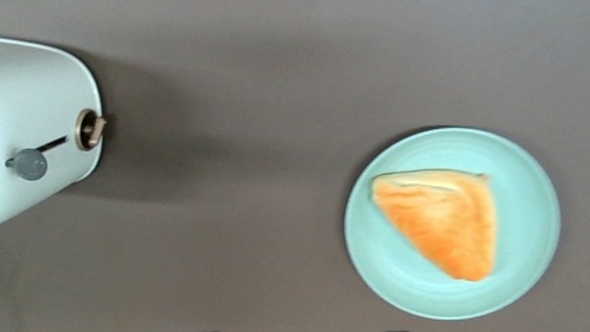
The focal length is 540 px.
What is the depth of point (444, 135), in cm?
50.4
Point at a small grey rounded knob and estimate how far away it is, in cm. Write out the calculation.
Pixel: (31, 166)
Edge pixels: (17, 153), (43, 176)
Size in pixels = sqrt((43 - 17)**2 + (176 - 153)**2) = 35 px
True size ~ 2.4 cm
Distance = focal length * true size / size in pixels = 540 * 2.4 / 35 = 37.0 cm
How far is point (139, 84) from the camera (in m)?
0.518
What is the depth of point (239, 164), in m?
0.535
